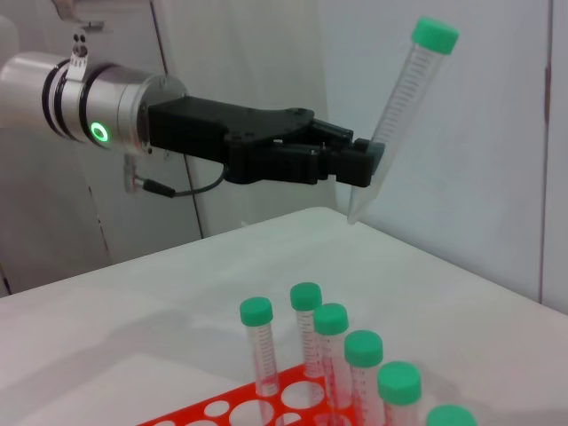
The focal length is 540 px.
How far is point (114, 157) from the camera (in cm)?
224.9
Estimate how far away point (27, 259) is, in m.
2.333
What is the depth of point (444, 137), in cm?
62.3
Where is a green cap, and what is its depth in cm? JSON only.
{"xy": [399, 377], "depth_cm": 26.7}
